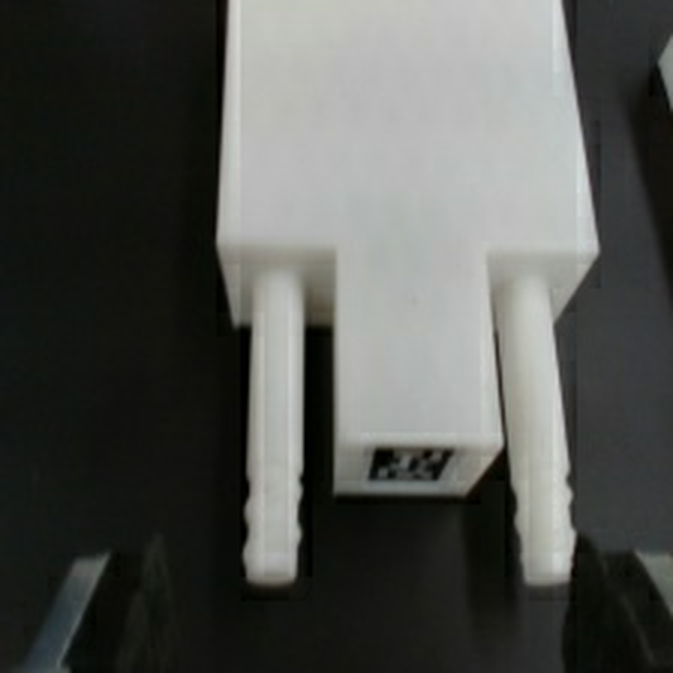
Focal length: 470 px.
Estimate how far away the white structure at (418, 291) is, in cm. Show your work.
Real size ≈ 9.8 cm
Edges: (229, 291), (572, 291)
Size in the image = 572 - 229 = 343 px
Depth = focal length * real size / size in the image = 470 * 9.8 / 343 = 13.4 cm
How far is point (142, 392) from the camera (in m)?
0.142
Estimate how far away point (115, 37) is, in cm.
17.2
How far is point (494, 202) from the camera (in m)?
0.131
